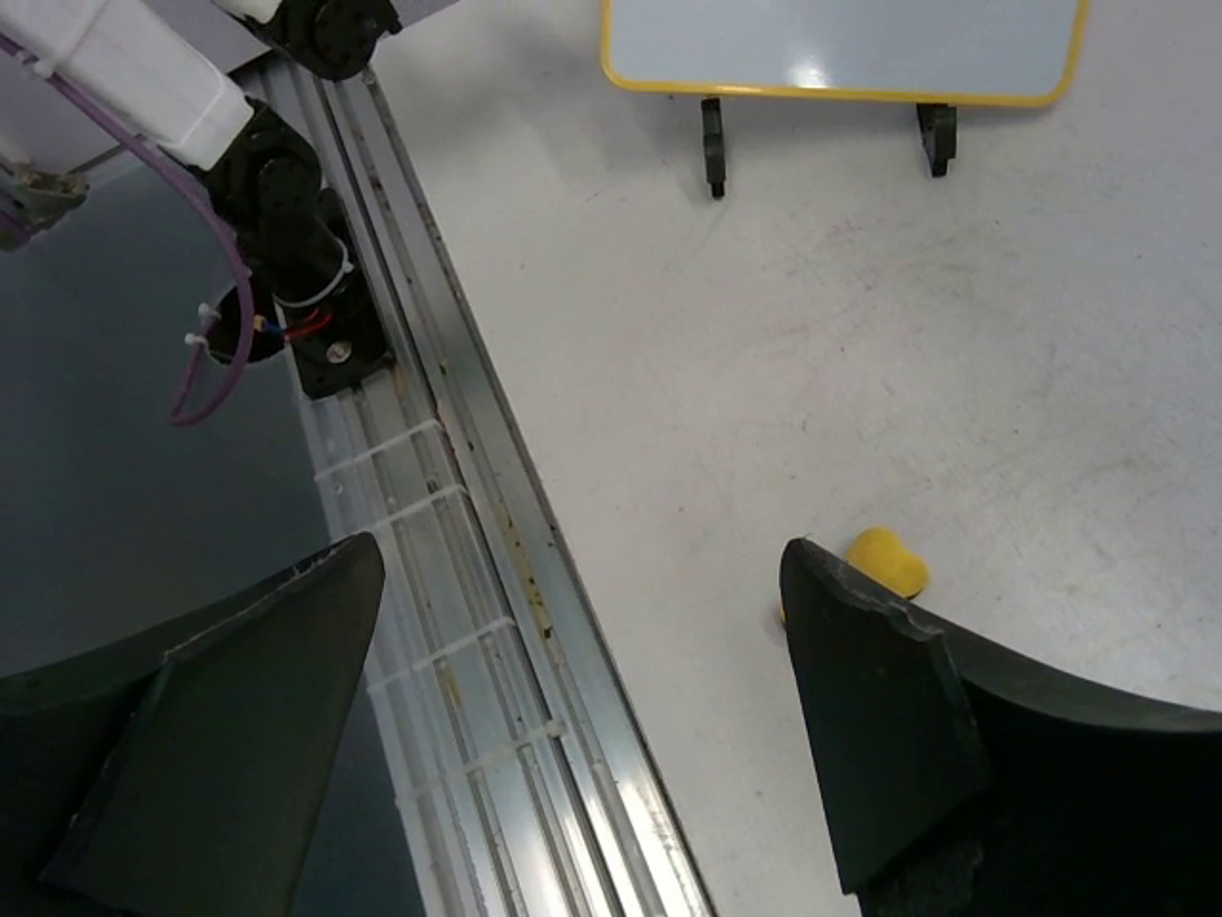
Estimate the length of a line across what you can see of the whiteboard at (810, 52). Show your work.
Physical size ≈ 29.3 cm
Edge pixels: (602, 52), (1075, 52)
Apparent size = 1075 - 602 = 473 px
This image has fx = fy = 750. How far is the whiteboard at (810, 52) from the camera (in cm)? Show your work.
Depth = focal length · physical size / apparent size = 750 · 29.3 / 473 = 46.5 cm
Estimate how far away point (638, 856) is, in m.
0.369
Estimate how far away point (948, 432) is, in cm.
41.7
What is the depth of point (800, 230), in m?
0.498
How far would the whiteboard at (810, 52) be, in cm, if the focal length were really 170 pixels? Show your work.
Depth = focal length · physical size / apparent size = 170 · 29.3 / 473 = 10.5 cm
